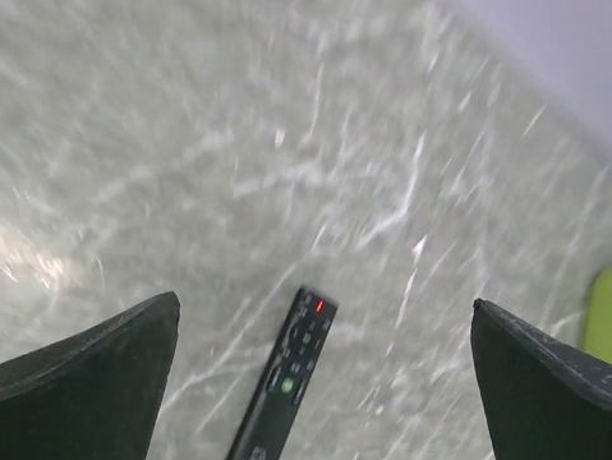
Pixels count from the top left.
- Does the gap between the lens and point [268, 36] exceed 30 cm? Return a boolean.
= True
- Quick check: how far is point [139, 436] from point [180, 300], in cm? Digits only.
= 26.0
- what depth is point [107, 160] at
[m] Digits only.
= 0.373
